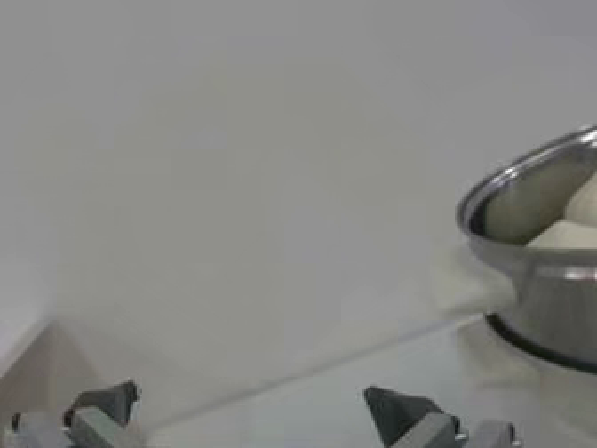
The camera is separated from the spot at pixel (544, 333) by 35.9 cm.
The camera is separated from the spot at pixel (462, 176) by 72.8 cm.
The camera is separated from the spot at pixel (130, 171) by 71.0 cm.
The camera is separated from the spot at pixel (258, 212) by 72.6 cm.
